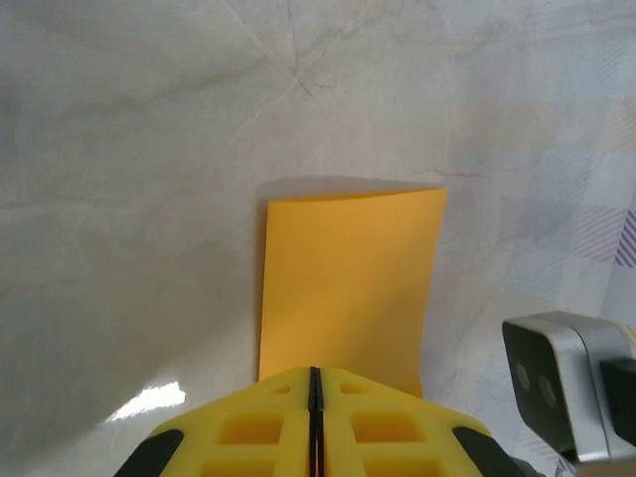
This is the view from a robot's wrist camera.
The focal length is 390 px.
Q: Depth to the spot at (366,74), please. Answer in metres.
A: Close to 0.120 m.
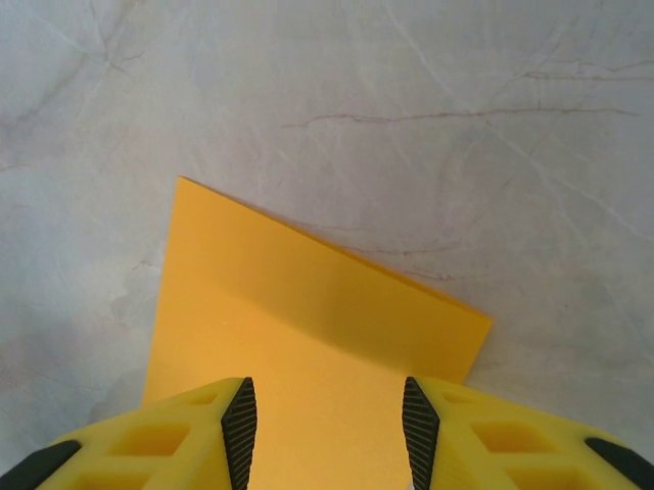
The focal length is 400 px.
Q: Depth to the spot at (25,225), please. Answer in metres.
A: Close to 0.159 m.
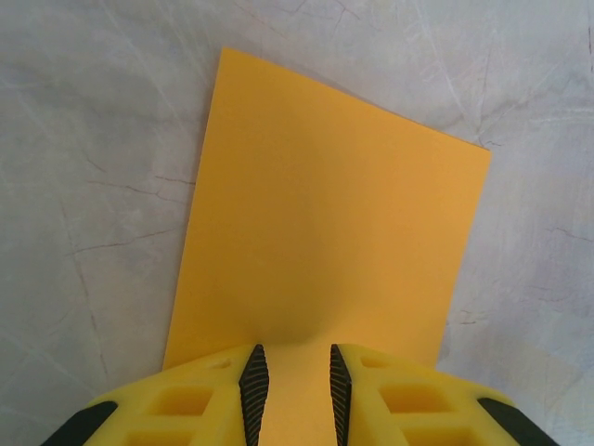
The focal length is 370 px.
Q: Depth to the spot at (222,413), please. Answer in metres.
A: Close to 0.060 m.
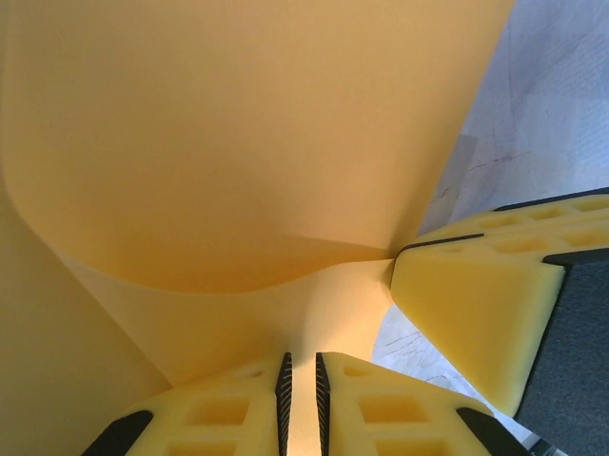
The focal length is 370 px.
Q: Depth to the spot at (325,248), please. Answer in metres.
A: Close to 0.087 m.
